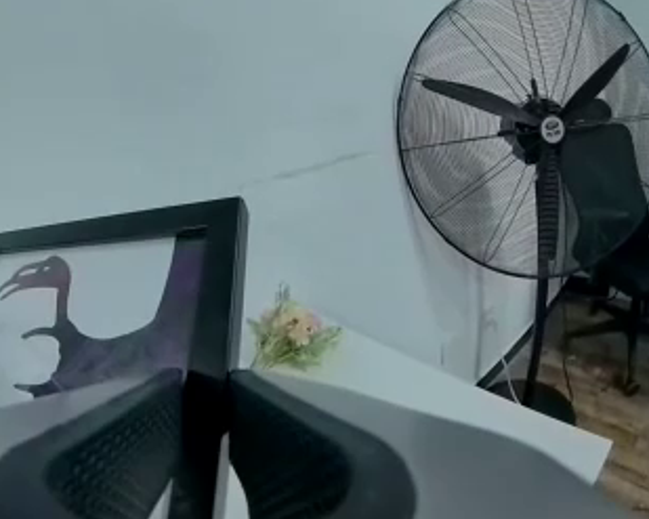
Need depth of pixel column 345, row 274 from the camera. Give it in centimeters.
78.3cm.
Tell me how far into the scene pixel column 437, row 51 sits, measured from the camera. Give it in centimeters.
72.4cm.
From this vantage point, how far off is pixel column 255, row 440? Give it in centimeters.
9.6cm.
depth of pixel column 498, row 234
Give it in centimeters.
89.2cm.
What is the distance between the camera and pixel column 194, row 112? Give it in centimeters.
50.7cm.
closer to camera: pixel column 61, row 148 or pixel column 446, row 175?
Pixel column 61, row 148.
